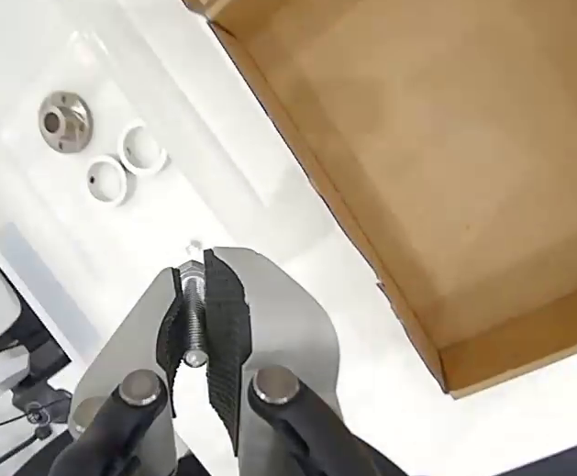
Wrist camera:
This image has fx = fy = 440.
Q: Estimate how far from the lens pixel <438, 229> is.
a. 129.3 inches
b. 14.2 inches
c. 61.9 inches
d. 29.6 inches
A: b
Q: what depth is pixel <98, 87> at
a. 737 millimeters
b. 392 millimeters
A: b
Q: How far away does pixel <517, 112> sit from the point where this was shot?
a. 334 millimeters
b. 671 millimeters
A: a
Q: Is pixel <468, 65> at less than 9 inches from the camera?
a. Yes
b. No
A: b
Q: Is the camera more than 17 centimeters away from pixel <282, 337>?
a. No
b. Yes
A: a
